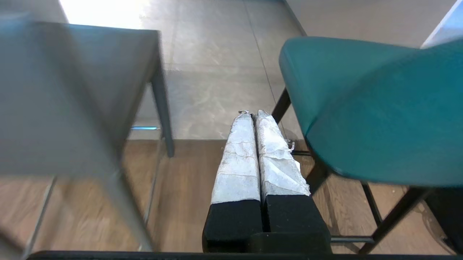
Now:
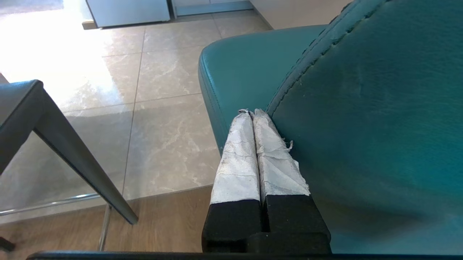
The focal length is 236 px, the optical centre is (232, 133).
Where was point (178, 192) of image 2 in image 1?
[206, 140]
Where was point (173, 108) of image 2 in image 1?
[204, 75]
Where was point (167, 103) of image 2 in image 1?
[198, 69]
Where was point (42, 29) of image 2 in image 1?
out of view
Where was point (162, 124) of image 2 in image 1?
[194, 86]
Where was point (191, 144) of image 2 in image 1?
[218, 106]
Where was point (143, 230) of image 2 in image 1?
[178, 163]
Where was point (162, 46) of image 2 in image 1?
[195, 17]
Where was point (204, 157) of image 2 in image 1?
[229, 118]
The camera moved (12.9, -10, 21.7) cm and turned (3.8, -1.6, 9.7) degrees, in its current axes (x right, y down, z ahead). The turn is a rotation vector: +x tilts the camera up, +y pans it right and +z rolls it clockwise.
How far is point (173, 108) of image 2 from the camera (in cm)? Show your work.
In image 1: (204, 75)
Lens distortion: small
Without the rotation = (204, 75) rotated by (-3.8, 1.6, -9.7) degrees = (203, 96)
Parallax in x = 203 − 173 = 30 px
Pixels from centre = 203 − 232 = -29 px
Depth = (focal length × move right − pixels from centre × move ahead) ÷ parallax = (236 × 12.9 − (-29) × 21.7) ÷ 30 = (3044.4 − (-629.3)) ÷ 30 = 3673.7 ÷ 30 = 122.5 cm
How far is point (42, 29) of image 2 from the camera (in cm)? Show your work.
In image 1: out of view, so can't triangulate
Depth ≈ 193.3 cm
